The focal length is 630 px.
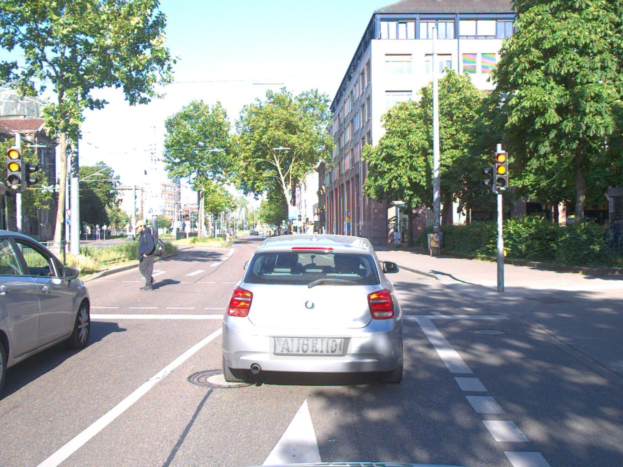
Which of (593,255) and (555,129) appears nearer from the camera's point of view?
(593,255)

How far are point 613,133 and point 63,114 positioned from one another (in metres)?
17.3

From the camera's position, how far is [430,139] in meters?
36.7

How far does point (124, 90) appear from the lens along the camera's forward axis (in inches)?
773

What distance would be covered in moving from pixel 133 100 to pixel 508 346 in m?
14.9

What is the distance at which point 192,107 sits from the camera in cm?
6199

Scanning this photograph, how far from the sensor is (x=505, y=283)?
17.1 metres

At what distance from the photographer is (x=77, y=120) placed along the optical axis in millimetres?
18358

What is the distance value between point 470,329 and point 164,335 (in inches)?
179

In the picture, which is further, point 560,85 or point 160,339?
point 560,85

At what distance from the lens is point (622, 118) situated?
64.9 feet

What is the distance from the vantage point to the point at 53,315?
6.70 meters

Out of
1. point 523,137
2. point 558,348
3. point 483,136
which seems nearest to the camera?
point 558,348

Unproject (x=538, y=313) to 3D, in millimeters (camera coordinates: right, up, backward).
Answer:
(4153, -1390, -11379)

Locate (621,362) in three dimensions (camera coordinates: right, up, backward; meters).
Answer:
(3.52, -1.40, -7.05)

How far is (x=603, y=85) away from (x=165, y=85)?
44.8ft

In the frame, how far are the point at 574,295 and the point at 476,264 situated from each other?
11466mm

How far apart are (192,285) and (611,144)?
13.9 meters

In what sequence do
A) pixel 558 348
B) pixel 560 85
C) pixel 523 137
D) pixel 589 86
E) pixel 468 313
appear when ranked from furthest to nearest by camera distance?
pixel 523 137, pixel 560 85, pixel 589 86, pixel 468 313, pixel 558 348

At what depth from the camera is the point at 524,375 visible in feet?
21.5

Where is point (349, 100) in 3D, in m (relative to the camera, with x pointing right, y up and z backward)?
(4.70, 15.70, -77.79)

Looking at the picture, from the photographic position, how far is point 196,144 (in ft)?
193

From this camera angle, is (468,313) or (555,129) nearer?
(468,313)
